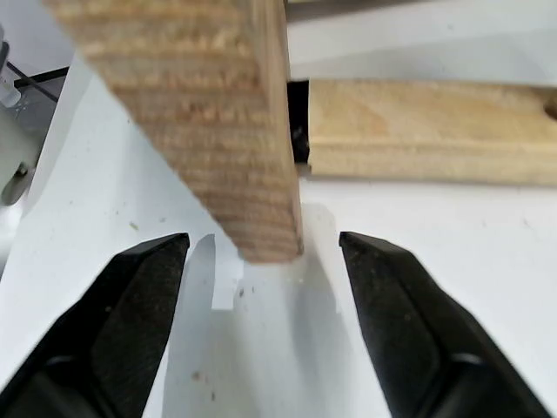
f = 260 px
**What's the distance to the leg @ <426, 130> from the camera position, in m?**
approx. 0.102m

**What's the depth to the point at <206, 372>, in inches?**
approx. 3.8in

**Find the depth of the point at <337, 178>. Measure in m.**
approx. 0.122m

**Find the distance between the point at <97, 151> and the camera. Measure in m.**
approx. 0.156m

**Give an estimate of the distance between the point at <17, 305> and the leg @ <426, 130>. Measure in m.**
approx. 0.188m

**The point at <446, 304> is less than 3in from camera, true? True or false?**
true

